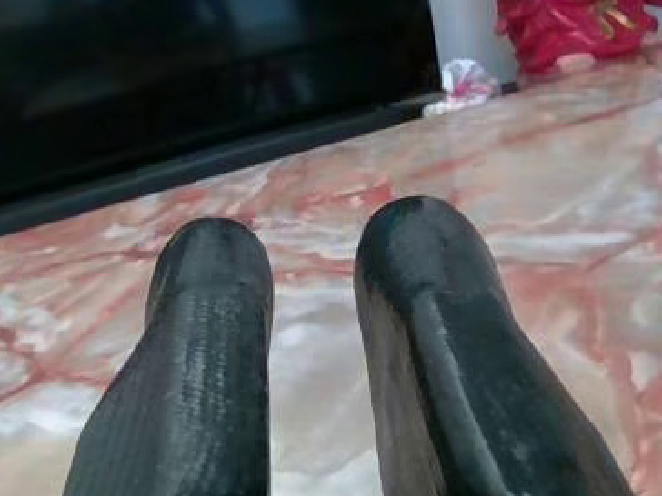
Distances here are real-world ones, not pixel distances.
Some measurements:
Euclidean distance the spot at column 346, row 178 to the spot at column 621, row 9 = 77.4 centimeters
distance camera to the spot at column 346, row 178 = 72.2 centimeters
the spot at column 631, row 2/the spot at column 79, row 282 closer to camera = the spot at column 79, row 282
the spot at column 451, row 269 distance from lens = 8.9 centimeters
viewer distance to the spot at column 551, row 307 = 44.9 centimeters
more remote of the spot at column 411, row 151 and the spot at column 621, row 9 = the spot at column 621, row 9
the spot at column 551, row 307 distance from the spot at column 411, row 151 = 34.0 centimeters
